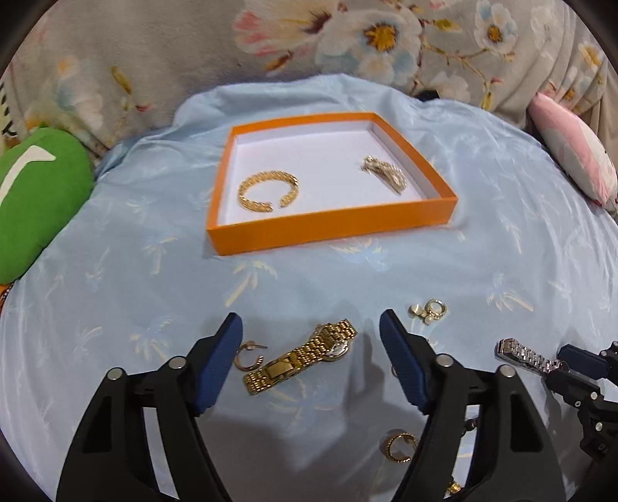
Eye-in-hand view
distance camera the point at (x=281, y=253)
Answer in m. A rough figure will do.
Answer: It's roughly 0.18 m from the lens.
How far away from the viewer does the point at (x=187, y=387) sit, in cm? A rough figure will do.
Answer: The point at (x=187, y=387) sits about 6 cm away.
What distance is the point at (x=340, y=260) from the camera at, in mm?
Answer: The camera is 172 mm from the point at (x=340, y=260).
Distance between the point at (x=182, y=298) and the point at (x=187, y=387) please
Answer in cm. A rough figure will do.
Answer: ~10 cm
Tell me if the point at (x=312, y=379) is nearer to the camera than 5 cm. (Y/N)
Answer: N
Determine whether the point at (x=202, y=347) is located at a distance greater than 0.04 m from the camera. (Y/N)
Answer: Y
